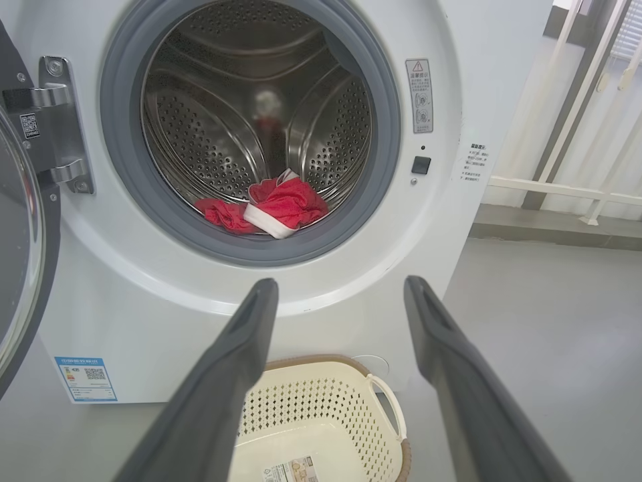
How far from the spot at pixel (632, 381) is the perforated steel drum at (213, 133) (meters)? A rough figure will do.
1.20 m
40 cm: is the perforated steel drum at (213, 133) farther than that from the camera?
Yes
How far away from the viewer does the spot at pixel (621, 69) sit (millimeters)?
1274 mm
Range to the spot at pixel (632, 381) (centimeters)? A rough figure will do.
75 cm
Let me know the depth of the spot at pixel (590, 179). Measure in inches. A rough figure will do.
61 in
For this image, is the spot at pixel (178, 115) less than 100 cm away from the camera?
Yes
